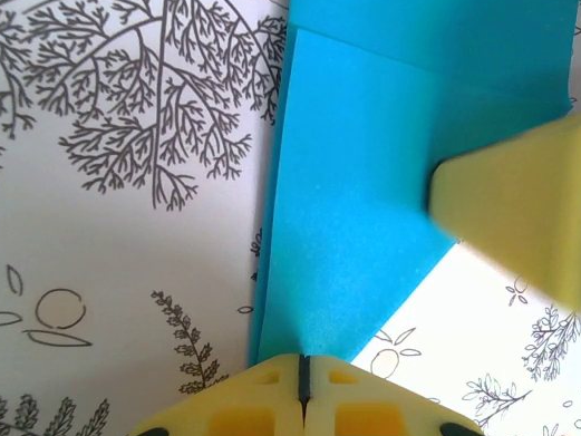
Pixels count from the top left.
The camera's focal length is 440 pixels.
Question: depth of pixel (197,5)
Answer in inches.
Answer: 3.1

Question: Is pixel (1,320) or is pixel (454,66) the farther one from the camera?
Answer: pixel (454,66)

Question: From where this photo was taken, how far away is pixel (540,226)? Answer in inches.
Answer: 3.1

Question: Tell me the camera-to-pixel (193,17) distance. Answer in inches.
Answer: 3.1

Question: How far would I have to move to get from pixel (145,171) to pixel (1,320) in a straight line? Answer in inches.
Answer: 1.3

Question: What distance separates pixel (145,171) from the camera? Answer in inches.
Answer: 3.1

